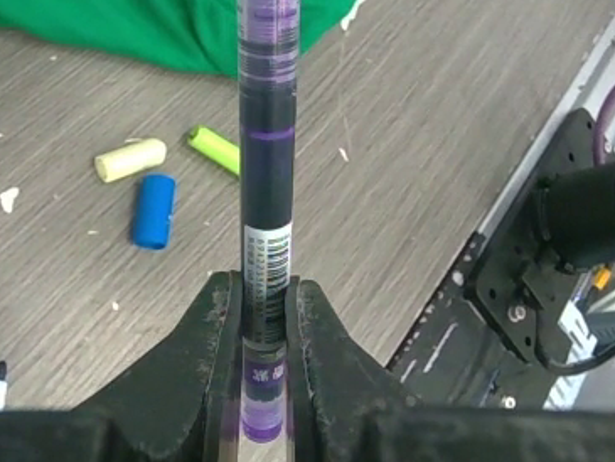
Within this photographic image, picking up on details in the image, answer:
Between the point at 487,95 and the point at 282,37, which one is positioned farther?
the point at 487,95

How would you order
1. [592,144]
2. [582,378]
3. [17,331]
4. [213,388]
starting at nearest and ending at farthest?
1. [213,388]
2. [17,331]
3. [582,378]
4. [592,144]

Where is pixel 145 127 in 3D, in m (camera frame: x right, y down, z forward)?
(-0.075, -0.048, 0.334)

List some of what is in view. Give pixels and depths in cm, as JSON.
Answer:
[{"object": "blue cap", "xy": [150, 209], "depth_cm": 31.6}, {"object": "purple pen", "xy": [268, 54], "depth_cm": 11.2}, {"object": "yellow cap", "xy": [130, 159], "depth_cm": 31.7}, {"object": "green cap", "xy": [214, 149], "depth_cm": 34.2}]

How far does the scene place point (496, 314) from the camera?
17.42 inches

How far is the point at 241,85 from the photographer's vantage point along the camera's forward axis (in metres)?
0.117

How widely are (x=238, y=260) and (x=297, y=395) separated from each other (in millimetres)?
257

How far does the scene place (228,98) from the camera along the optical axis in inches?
14.37

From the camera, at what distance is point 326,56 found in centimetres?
41.1

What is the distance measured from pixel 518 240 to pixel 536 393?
0.095 metres

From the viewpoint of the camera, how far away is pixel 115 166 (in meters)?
0.313

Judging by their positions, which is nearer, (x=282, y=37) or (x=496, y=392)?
(x=282, y=37)

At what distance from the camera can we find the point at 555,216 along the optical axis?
47.1 centimetres

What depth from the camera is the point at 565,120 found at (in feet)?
1.763

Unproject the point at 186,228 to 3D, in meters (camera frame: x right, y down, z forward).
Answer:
(-0.057, -0.001, 0.337)

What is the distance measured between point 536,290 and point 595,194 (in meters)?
0.069

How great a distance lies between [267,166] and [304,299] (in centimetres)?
2.4

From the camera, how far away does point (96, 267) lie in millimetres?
308
